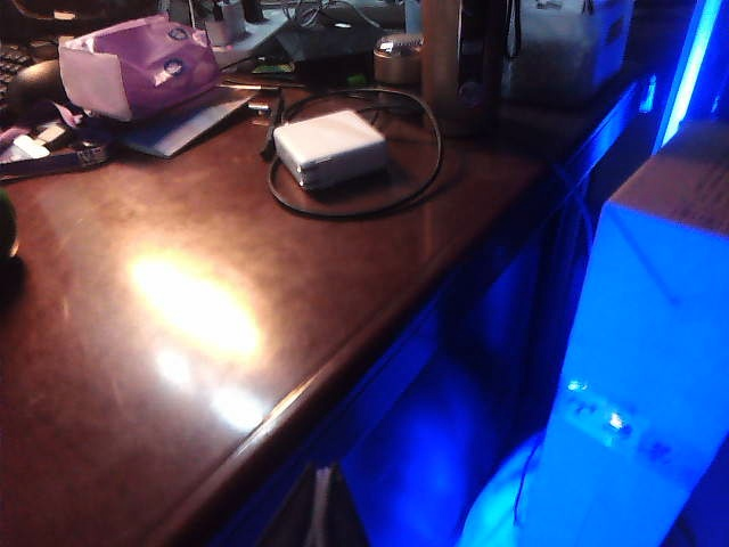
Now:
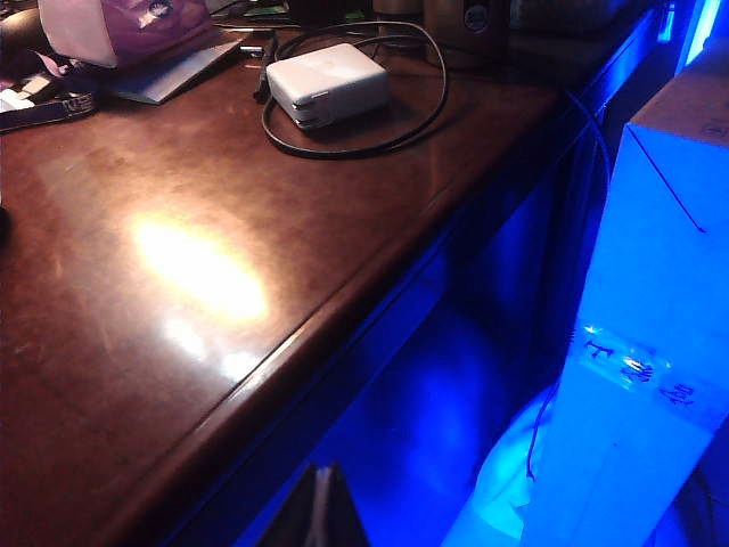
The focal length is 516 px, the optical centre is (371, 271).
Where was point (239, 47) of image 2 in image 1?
[247, 105]
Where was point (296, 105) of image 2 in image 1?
[301, 169]
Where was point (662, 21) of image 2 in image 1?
[643, 93]
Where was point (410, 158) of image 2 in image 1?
[407, 223]
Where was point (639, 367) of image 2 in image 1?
[619, 425]
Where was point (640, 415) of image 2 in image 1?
[622, 471]
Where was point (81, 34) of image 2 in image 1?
[99, 89]
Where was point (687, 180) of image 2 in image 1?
[661, 256]
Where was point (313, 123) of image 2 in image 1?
[315, 185]
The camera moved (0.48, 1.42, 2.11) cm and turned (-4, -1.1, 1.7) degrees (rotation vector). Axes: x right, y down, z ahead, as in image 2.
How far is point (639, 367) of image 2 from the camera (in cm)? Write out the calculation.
In image 1: (619, 425)
Lens distortion: small
With the camera's turn undone = (619, 425) rotated by (4, 1.1, -1.7) degrees = (631, 380)
Shift in y = 380 − 367 = 13 px
Pixels from centre = 380 − 271 = 109 px
Depth = (focal length × move down − pixels from centre × move ahead) / shift = (516 × 1.42 − 109 × 2.11) / 13 = (732.72 − 229.99) / 13 = 502.73 / 13 = 38.7 cm
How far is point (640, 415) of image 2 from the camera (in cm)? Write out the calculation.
In image 1: (622, 471)
Lens distortion: small
With the camera's turn undone = (622, 471) rotated by (4, 1.1, -1.7) degrees = (633, 425)
Shift in y = 425 − 415 = 10 px
Pixels from centre = 425 − 271 = 154 px
Depth = (focal length × move down − pixels from centre × move ahead) / shift = (516 × 1.42 − 154 × 2.11) / 10 = (732.72 − 324.94) / 10 = 407.78 / 10 = 40.8 cm
